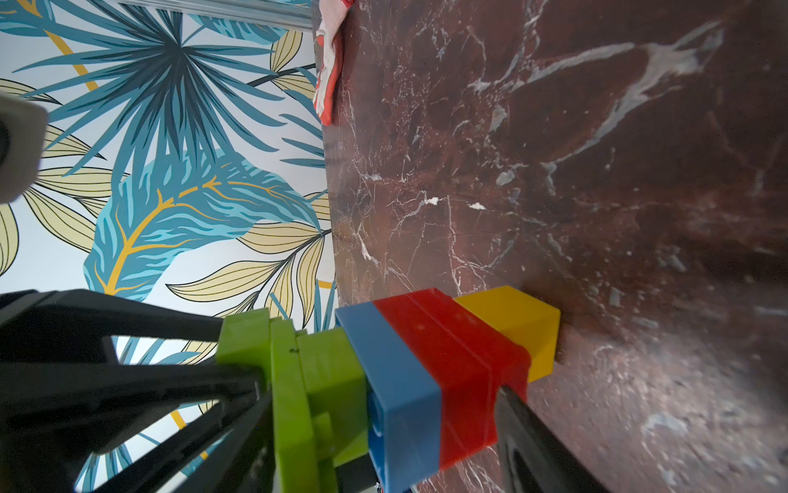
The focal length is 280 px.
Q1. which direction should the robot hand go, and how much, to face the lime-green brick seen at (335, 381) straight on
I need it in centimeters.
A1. 1.8 cm to the left; 0.9 cm up.

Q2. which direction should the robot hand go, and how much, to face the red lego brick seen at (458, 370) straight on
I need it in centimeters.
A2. 2.4 cm to the right; 0.9 cm up.

